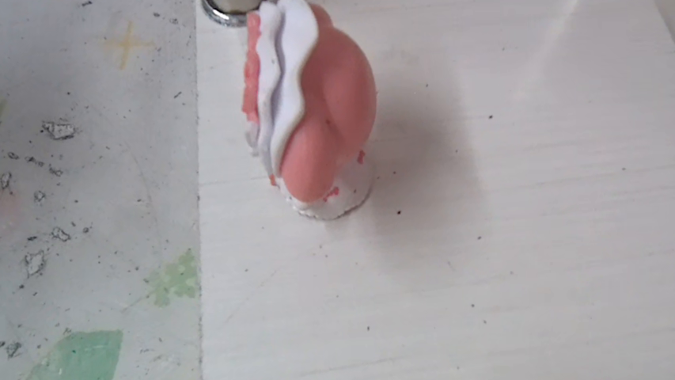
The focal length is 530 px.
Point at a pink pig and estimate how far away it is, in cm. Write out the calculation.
Location: (312, 90)
Edge pixels: (243, 101), (375, 109)
Size in pixels = sqrt((375 - 243)^2 + (109 - 101)^2) = 132 px
Physical size: about 3.7 cm
Depth = focal length * physical size / size in pixels = 530 * 3.7 / 132 = 14.9 cm
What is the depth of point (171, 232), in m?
0.253
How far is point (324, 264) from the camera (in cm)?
17.8
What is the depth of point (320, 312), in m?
0.171
